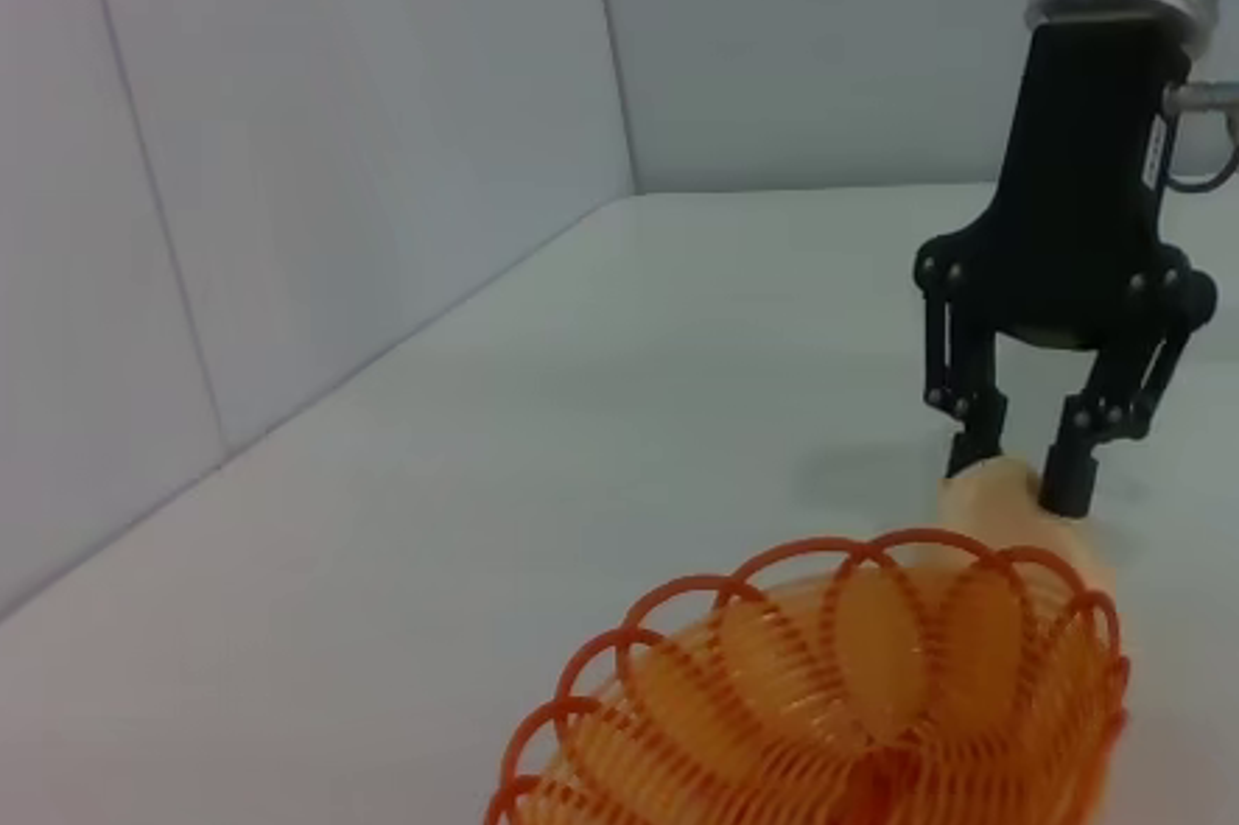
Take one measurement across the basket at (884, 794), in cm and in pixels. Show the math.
Real size ≈ 12.8 cm
Opposite edges: (499, 794), (1100, 794)
Size in pixels = 1100 − 499 = 601 px
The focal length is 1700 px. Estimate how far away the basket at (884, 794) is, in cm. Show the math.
Depth = focal length × real size / size in pixels = 1700 × 12.8 / 601 = 36.2 cm
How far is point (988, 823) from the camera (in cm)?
39.3
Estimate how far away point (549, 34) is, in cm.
87.9
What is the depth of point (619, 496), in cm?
60.6
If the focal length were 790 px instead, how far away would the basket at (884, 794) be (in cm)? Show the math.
Depth = focal length × real size / size in pixels = 790 × 12.8 / 601 = 16.8 cm
